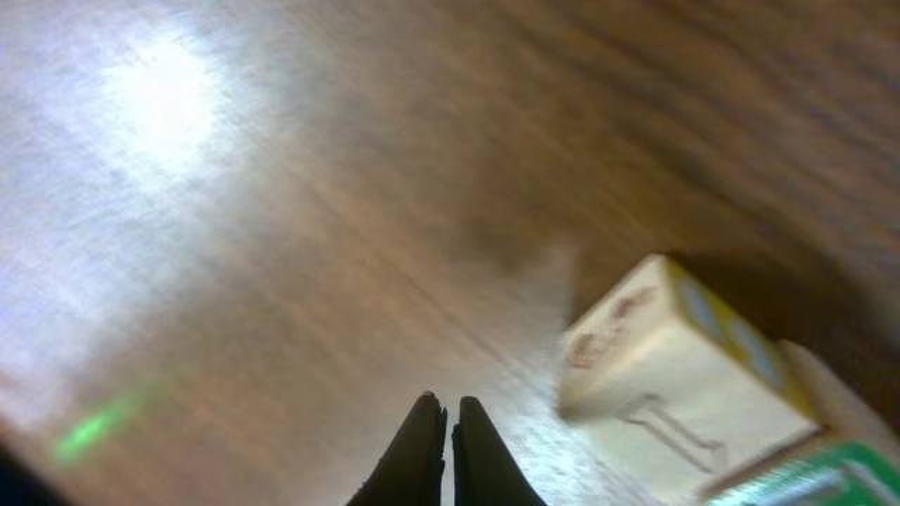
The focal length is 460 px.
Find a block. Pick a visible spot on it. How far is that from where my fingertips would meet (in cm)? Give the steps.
Where the fingertips would meet: at (445, 418), depth ~ 9.5 cm
Block: at (682, 398), depth ~ 7.7 cm
Forward = object depth - fingertip depth = 7.7 - 9.5 = -1.8 cm
Right of the fingertips ~ 4.0 cm
Down from the fingertips ~ -1.0 cm
Straight-line distance = sqrt(forward**2 + right**2 + down**2) = sqrt((-1.8)**2 + 4.0**2 + (-1.0)**2) = 4.5 cm
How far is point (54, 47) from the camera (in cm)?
12.9
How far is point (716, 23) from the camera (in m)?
0.081
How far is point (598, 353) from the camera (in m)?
0.089
